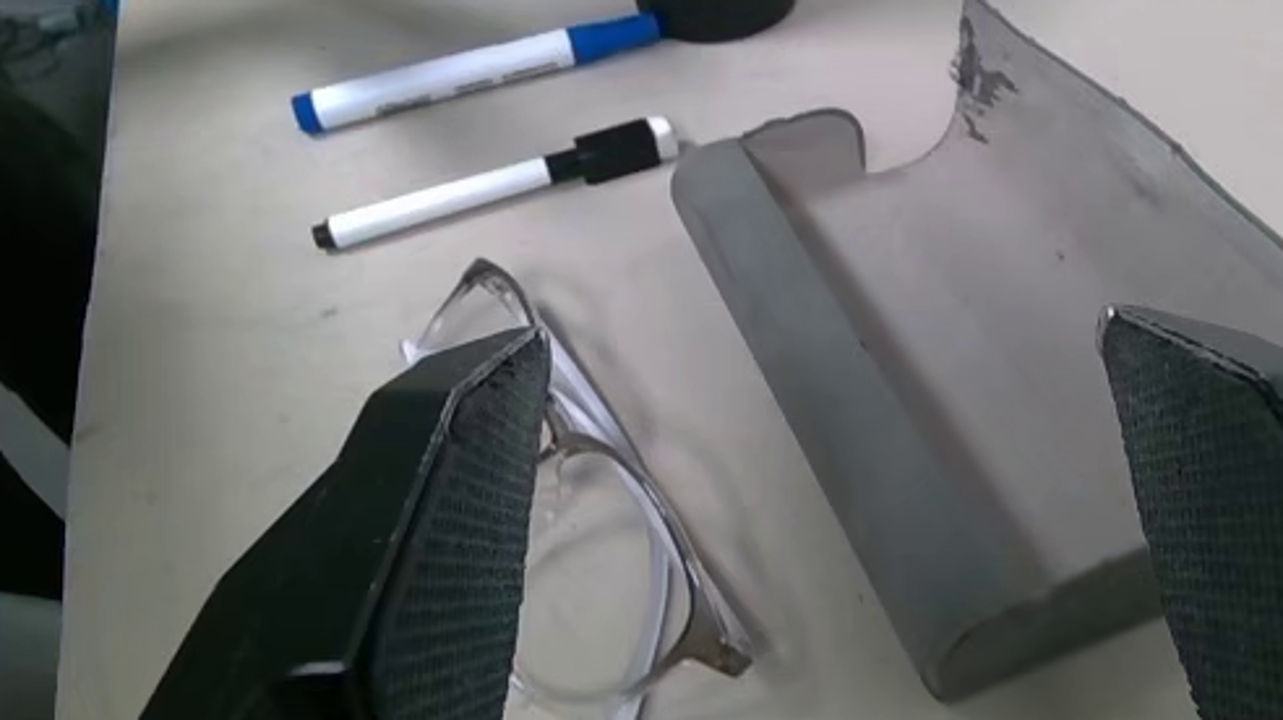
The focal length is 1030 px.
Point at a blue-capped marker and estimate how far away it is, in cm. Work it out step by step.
Position in the image: (345, 103)
Edge pixels: (295, 117), (655, 22)
Apparent size = √((655 - 295)² + (117 - 22)²) = 372 px
Actual size ≈ 12.7 cm
Depth = focal length · actual size / apparent size = 1030 · 12.7 / 372 = 35.2 cm
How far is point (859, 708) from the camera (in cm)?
18.8
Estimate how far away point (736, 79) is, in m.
0.349
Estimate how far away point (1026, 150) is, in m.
0.270
